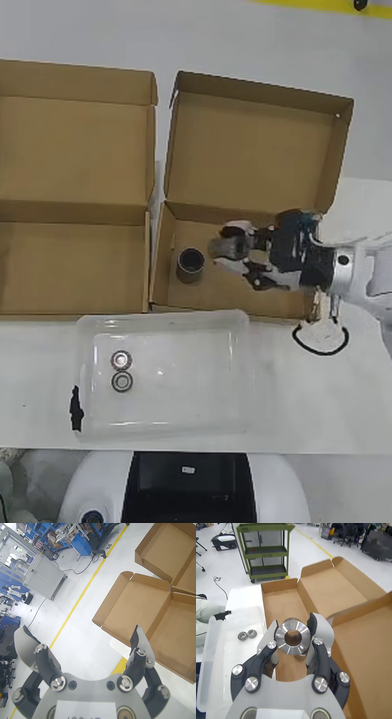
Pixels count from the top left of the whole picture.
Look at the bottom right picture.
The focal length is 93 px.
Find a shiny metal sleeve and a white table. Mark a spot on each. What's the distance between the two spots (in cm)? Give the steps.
Shiny metal sleeve: at (301, 631), depth: about 10.6 cm
White table: at (243, 596), depth: about 54.0 cm
Gap across the image: about 32.4 cm
Depth gap = 54.0 - 10.6 = 43.4 cm
Distance = sqrt(gap across the image^2 + depth gap^2) = sqrt(32.4^2 + 43.4^2) = 54.2 cm
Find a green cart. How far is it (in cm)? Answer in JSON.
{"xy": [267, 551], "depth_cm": 130.4}
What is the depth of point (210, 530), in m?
3.88
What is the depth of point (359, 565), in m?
2.09
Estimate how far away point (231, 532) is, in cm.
264.3
